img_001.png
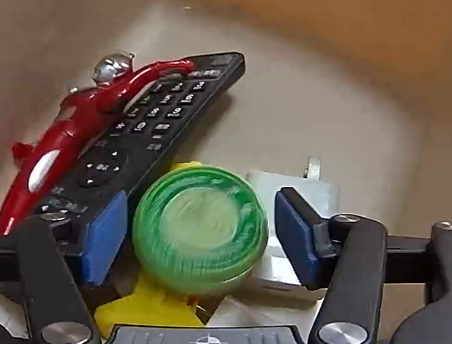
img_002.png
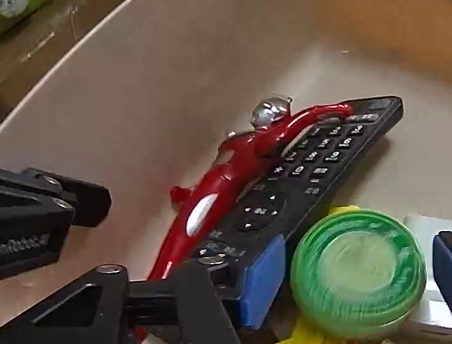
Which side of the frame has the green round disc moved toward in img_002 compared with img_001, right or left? Right
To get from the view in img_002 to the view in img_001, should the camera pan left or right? Right
